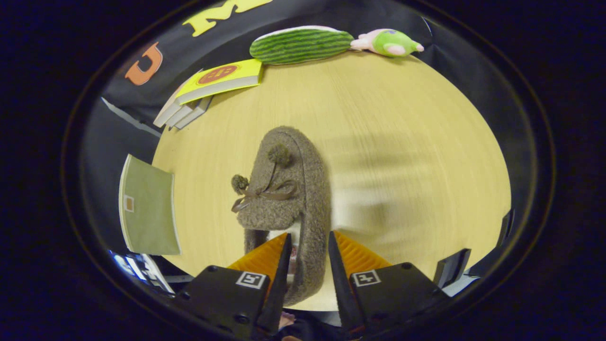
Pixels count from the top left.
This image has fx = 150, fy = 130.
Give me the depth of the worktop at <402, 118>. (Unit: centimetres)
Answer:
20.3 centimetres, roughly.
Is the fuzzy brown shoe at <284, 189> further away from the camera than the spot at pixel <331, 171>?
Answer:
no
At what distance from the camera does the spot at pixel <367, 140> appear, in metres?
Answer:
Roughly 0.209 metres.
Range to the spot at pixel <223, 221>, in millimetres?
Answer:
Maybe 238 millimetres.
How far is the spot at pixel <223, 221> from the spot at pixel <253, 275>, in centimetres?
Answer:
They're about 21.1 centimetres apart.
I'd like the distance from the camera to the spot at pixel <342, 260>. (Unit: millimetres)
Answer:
Somewhere near 94 millimetres.
